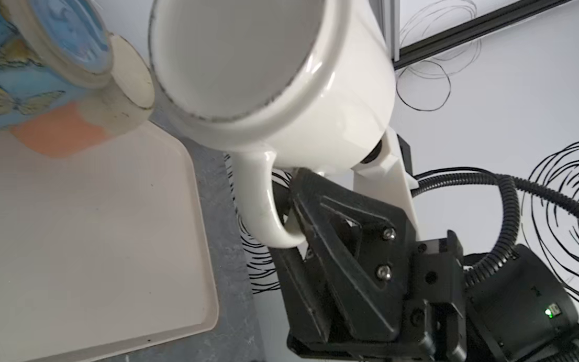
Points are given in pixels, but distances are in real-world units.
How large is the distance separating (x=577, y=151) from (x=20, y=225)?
84.3 centimetres

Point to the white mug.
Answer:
(246, 18)

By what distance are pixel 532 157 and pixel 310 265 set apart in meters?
0.681

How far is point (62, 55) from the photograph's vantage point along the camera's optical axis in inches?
9.20

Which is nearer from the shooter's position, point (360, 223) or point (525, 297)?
point (360, 223)

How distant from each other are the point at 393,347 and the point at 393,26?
0.615 meters

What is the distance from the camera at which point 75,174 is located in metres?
0.374

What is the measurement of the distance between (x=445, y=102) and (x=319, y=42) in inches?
28.24

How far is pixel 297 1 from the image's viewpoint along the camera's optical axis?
0.366ft

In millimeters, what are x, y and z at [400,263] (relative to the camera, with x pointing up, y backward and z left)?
(-39, -174, -57)

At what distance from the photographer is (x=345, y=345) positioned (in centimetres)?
17.3

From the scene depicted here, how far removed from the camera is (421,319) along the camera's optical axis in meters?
0.157

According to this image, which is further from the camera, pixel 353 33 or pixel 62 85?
pixel 62 85

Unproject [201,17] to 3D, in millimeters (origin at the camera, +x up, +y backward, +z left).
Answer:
(55, -130, 31)

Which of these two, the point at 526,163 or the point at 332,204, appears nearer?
the point at 332,204

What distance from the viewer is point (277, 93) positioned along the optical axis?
0.110 metres

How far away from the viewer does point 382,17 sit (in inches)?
24.61

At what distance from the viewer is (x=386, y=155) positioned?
0.229 metres
